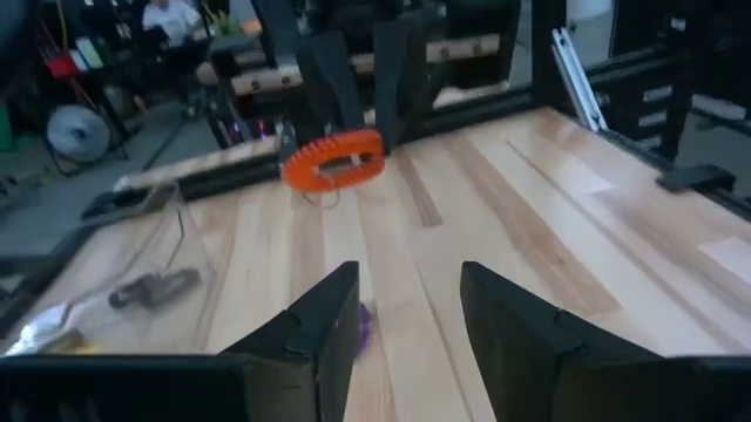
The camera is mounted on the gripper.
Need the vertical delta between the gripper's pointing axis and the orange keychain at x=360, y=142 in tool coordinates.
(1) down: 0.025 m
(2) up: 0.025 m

2

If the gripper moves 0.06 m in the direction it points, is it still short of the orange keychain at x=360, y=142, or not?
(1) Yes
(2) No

1

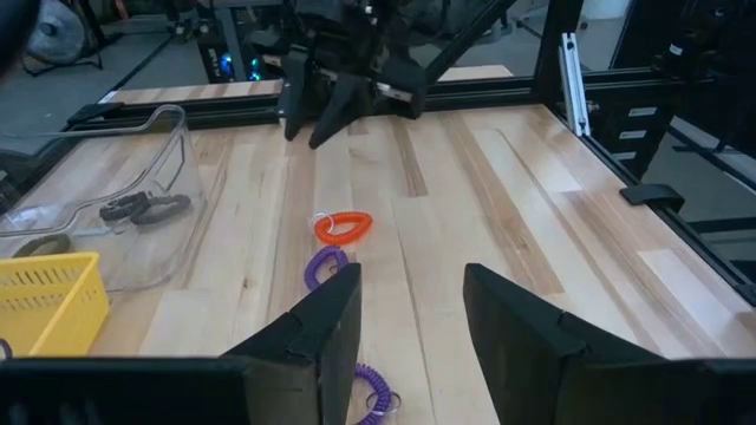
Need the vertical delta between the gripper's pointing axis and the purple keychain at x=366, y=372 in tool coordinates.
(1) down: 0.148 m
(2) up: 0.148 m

1

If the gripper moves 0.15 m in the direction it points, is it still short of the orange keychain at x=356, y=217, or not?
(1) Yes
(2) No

1

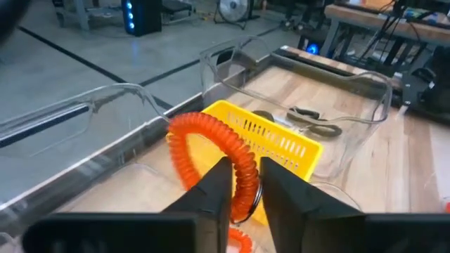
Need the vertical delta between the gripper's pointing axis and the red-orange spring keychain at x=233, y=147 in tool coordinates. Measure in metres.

Up: 0.013 m

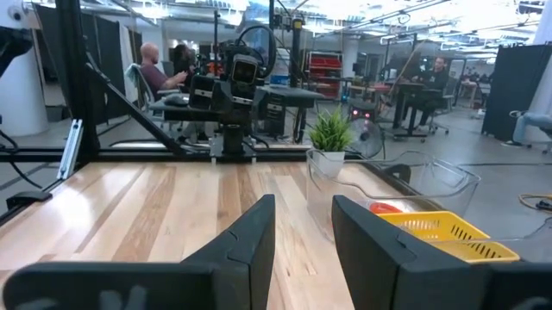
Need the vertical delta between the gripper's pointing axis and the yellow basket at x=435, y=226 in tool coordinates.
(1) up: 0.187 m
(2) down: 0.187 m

2

